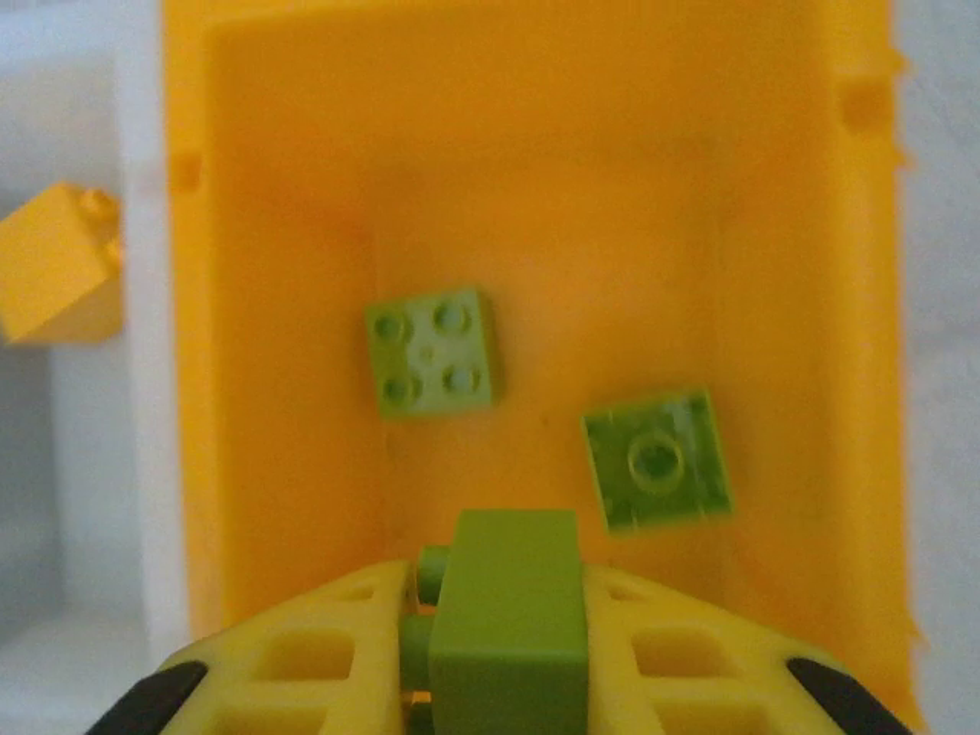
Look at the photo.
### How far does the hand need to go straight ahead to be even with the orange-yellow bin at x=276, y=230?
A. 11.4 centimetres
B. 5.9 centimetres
B.

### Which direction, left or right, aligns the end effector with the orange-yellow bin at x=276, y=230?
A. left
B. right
A.

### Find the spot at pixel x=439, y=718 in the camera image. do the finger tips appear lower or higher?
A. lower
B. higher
B.

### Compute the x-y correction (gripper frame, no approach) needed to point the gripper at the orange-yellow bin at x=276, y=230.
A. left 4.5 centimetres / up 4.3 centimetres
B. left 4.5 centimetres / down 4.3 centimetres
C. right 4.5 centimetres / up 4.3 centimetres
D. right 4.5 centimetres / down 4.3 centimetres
A.

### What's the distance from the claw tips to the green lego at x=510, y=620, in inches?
0.9 inches

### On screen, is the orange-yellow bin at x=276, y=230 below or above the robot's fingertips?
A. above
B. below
A.

